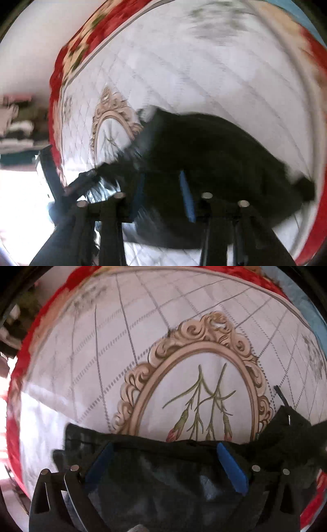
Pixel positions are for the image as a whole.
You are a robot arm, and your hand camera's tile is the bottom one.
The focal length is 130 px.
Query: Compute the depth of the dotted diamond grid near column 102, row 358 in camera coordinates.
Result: 147 mm
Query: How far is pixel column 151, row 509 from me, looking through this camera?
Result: 101 mm
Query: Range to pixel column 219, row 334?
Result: 138 mm
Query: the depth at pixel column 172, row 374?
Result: 137 mm
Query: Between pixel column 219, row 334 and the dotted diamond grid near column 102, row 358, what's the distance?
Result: 161 mm
